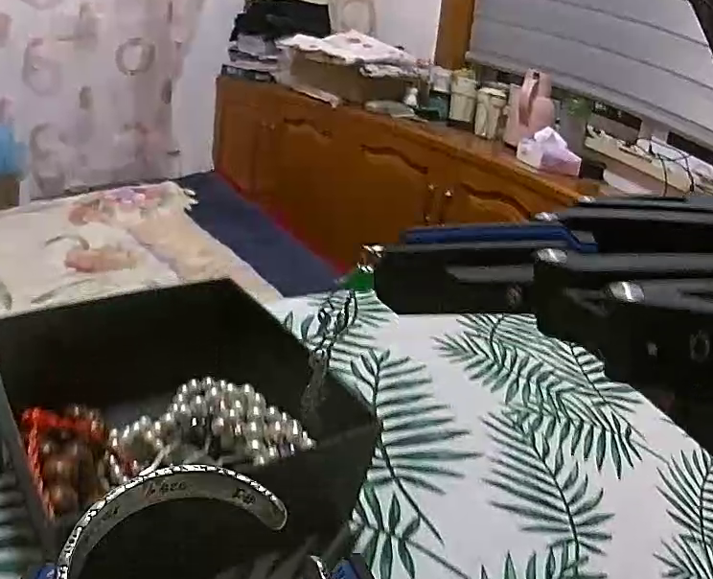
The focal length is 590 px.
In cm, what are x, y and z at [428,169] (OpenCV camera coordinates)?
(20.8, -33.2, 160.1)

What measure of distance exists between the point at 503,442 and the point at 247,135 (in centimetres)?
200.3

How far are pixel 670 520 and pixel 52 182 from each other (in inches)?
82.97

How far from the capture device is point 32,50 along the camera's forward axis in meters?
1.69

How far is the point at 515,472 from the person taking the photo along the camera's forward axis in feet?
0.99

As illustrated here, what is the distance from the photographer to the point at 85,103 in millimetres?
1885

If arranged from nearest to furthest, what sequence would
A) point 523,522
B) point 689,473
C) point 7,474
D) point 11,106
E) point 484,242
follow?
point 484,242 < point 7,474 < point 523,522 < point 689,473 < point 11,106

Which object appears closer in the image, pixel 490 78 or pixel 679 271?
pixel 679 271

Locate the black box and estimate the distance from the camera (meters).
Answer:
(181,420), 0.244 meters

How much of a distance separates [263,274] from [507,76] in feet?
4.18

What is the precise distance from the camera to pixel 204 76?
86.41 inches

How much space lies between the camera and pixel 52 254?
41.15 inches

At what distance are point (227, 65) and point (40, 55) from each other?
0.74 m

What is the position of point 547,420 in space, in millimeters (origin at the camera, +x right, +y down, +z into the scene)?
(124, 75, 355)

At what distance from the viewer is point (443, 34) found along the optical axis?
1956 mm

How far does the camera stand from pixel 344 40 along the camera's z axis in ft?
6.19

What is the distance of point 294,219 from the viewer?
2.03 meters

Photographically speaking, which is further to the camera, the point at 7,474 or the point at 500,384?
the point at 500,384
